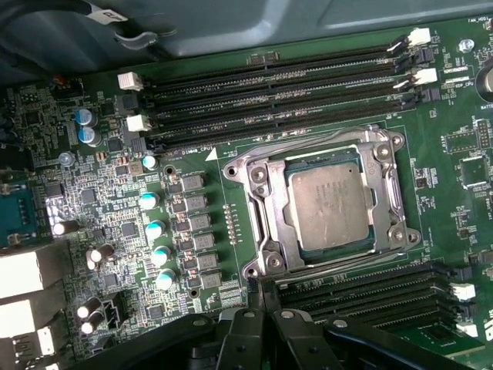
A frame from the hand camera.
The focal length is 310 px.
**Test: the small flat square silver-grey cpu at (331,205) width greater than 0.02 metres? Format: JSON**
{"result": true}

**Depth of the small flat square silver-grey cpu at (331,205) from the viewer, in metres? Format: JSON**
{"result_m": 0.163}

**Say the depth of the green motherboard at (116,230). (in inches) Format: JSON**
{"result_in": 6.3}

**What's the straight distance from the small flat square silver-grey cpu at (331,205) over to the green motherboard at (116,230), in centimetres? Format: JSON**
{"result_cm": 11.5}

